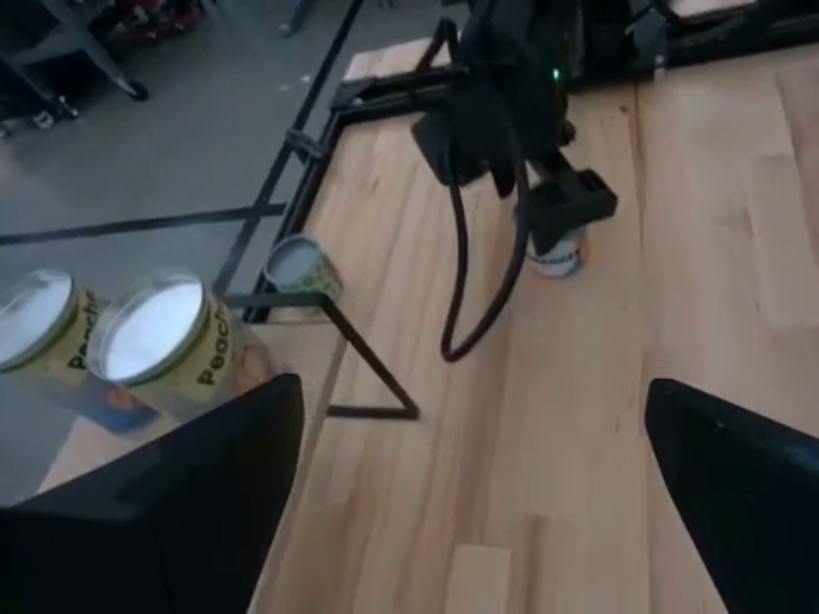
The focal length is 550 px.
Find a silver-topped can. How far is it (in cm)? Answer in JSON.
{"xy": [33, 330], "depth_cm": 30.1}
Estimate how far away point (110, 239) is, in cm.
250.5
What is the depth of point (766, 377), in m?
0.404
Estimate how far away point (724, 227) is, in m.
0.490
